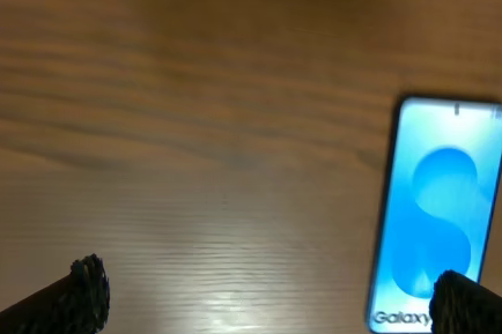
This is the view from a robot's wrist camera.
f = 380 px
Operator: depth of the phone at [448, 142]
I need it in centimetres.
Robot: 23.0 centimetres
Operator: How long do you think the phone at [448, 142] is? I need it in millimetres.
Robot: 157 millimetres
